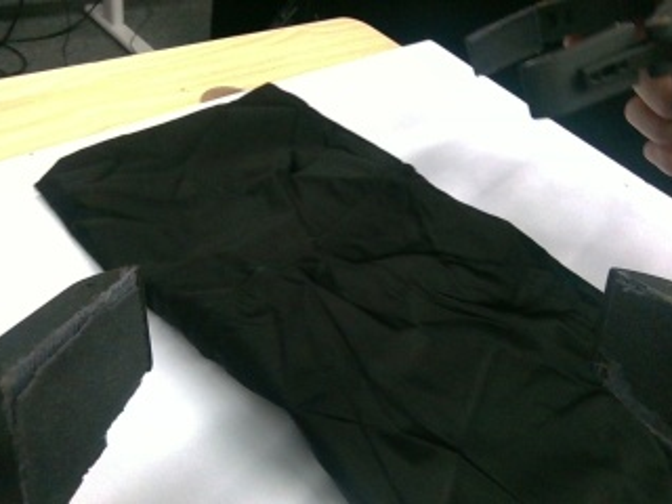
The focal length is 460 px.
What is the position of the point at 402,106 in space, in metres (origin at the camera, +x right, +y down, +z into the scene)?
(0.053, -0.118, 0.367)

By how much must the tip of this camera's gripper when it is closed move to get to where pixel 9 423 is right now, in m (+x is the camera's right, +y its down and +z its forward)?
(-0.046, 0.013, -0.061)

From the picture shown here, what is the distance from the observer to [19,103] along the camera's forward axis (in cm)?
27.7

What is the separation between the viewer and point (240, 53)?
0.390 m

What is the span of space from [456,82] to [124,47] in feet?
4.245

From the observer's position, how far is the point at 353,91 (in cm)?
36.0

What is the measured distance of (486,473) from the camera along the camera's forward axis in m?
0.182

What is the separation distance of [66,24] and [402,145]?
5.100 feet

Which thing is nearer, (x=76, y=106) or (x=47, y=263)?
(x=47, y=263)

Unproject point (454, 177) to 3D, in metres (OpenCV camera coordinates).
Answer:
(0.083, -0.052, 0.321)

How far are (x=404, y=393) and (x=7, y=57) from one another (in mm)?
1550

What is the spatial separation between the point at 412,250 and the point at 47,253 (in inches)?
6.79

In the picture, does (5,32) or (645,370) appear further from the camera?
(5,32)

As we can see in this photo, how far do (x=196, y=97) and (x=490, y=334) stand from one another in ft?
0.854

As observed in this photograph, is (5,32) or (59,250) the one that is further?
(5,32)

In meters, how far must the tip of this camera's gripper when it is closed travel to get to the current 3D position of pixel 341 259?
0.112

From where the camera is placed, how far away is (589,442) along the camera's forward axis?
20.4 centimetres

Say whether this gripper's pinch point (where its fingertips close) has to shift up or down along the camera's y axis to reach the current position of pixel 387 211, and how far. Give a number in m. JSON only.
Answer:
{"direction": "up", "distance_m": 0.029}

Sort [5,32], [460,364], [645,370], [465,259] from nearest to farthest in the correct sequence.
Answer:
[645,370], [460,364], [465,259], [5,32]

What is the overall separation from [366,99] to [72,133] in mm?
209

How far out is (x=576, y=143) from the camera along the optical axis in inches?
16.31

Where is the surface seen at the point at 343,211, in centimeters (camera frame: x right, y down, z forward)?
(0.4, -2.2, 24.3)

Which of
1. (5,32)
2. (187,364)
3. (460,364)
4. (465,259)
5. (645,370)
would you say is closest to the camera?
(645,370)

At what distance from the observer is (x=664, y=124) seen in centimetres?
23.1

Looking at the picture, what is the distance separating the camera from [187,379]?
174 mm

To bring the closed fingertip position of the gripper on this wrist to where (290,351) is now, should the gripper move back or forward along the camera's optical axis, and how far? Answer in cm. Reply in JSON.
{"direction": "forward", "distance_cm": 7.5}

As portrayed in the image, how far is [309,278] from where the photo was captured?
213 millimetres
